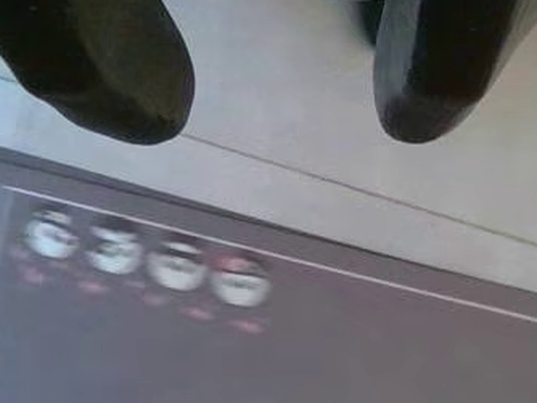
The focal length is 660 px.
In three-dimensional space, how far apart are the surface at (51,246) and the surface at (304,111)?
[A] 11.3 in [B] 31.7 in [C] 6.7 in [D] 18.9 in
A
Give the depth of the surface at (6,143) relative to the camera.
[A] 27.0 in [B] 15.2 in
A
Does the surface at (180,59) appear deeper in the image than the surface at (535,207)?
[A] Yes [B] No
B
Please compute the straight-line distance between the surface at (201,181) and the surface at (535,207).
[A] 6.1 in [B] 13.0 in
B
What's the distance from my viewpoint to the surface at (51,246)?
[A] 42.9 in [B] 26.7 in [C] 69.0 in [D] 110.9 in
B
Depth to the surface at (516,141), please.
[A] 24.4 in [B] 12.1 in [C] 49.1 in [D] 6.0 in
A
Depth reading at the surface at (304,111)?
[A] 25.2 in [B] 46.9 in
A
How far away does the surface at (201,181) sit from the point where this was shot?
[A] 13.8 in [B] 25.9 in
B
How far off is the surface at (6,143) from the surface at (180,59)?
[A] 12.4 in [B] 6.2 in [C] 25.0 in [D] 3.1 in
C
